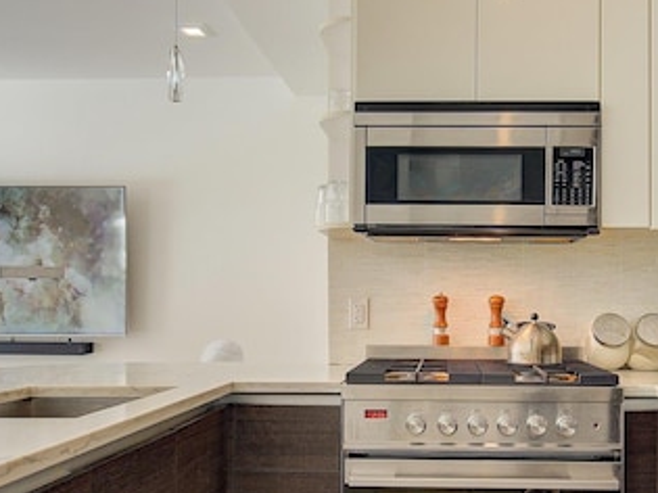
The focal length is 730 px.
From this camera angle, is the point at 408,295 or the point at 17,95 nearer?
the point at 408,295

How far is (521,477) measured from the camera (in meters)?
1.84

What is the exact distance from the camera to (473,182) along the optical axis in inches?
88.5

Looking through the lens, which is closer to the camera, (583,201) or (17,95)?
(583,201)

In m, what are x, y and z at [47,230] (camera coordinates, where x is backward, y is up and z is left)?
(-5.16, 0.09, 1.85)

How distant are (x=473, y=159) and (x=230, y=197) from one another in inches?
120

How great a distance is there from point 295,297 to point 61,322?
1.55 m

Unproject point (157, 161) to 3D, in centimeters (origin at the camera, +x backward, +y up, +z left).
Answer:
(-517, 56, 113)

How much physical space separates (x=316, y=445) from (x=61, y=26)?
10.3 feet

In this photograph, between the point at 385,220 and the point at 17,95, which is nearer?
the point at 385,220

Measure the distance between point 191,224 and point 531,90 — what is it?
3.25 meters

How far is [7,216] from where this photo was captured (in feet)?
17.2

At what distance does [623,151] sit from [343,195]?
0.91 meters

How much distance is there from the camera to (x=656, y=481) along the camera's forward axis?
1.84 m

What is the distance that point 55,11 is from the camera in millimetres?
4016

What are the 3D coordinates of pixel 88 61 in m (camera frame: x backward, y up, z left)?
(-4.84, 1.13, 1.46)

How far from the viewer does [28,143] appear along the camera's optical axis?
5.31m

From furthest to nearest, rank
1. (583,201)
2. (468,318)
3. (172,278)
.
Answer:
(172,278), (468,318), (583,201)

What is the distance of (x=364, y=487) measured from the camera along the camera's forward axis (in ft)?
6.34

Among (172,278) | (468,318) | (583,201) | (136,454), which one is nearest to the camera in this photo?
(136,454)

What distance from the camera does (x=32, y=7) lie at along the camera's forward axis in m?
3.98

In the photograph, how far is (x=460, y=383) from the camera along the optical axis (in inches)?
75.5

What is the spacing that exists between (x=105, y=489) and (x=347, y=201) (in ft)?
4.24
